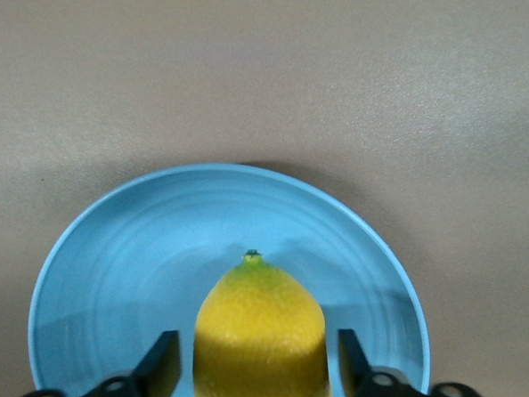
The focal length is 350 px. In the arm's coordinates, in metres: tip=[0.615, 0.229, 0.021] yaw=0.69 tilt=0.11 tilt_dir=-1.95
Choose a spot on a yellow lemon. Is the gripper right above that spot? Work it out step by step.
Yellow lemon: pixel (261, 311)
Where the gripper would land: (259, 340)
Gap right in the picture ≈ 0.005 m
Gap up in the picture ≈ 0.026 m
Picture right, in the arm's axes = (cos(yaw), sin(yaw)) = (cos(0.69), sin(0.69)) = (0.771, 0.637)
Picture up, in the arm's axes = (-sin(yaw), cos(yaw)) = (-0.637, 0.771)
Move = gap right * picture right + gap up * picture up = 0.005 * (0.771, 0.637) + 0.026 * (-0.637, 0.771) = (-0.013, 0.023) m
New position = tip + move = (0.615, 0.229) + (-0.013, 0.023) = (0.602, 0.252) m
Length of the move = sqrt((-0.013)^2 + 0.023^2) = 0.026 m
Lined up (within 0.02 m)? 0.026 >= 0.02, so no
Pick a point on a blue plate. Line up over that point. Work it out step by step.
Blue plate: pixel (128, 258)
Where the gripper would land: (259, 340)
Gap right in the picture ≈ -0.074 m
Gap up in the picture ≈ 0.033 m
Picture right, in the arm's axes = (cos(yaw), sin(yaw)) = (cos(0.69), sin(0.69)) = (0.771, 0.637)
Picture up, in the arm's axes = (-sin(yaw), cos(yaw)) = (-0.637, 0.771)
Move = gap right * picture right + gap up * picture up = -0.074 * (0.771, 0.637) + 0.033 * (-0.637, 0.771) = (-0.078, -0.022) m
New position = tip + move = (0.615, 0.229) + (-0.078, -0.022) = (0.537, 0.207) m
Length of the move = sqrt((-0.078)^2 + (-0.022)^2) = 0.081 m
Lined up before the move (within 0.02 m)? 0.081 >= 0.02, so no
